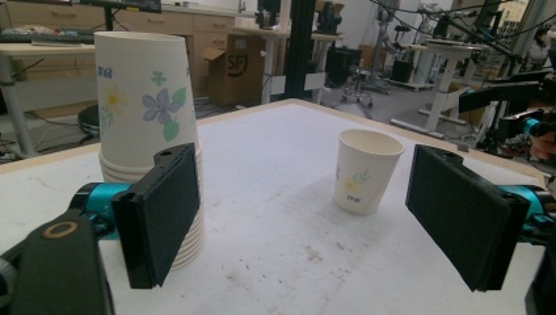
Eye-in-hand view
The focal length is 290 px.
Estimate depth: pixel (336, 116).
0.69 m
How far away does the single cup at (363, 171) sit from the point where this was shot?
0.29 m
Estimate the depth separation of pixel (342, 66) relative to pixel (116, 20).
1.88 m
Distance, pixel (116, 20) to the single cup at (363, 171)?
2.57 m
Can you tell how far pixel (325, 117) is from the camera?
0.65 m
